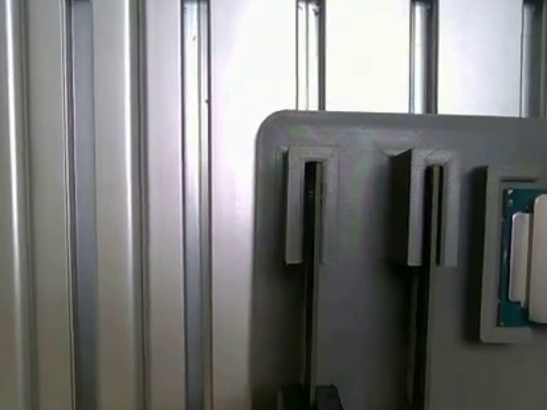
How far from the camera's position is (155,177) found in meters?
0.182

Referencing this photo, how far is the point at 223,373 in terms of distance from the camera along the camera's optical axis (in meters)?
0.177

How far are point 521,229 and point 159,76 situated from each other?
0.426ft

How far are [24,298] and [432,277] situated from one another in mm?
136

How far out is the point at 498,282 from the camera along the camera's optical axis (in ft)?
0.548

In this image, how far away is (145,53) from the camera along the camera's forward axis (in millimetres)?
184

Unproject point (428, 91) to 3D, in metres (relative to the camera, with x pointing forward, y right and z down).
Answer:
(0.189, 0.055, -0.040)

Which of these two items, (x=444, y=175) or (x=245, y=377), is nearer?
(x=444, y=175)

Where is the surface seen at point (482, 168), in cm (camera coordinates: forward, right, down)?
(17.2, 6.8, -1.2)

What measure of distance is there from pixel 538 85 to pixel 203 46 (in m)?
0.120

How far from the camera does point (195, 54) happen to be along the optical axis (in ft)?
0.610

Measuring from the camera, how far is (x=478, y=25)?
0.189m

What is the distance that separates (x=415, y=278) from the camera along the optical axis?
166mm

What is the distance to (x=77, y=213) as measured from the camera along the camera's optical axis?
18.1cm

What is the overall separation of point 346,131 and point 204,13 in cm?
6.5

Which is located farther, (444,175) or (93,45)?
(93,45)
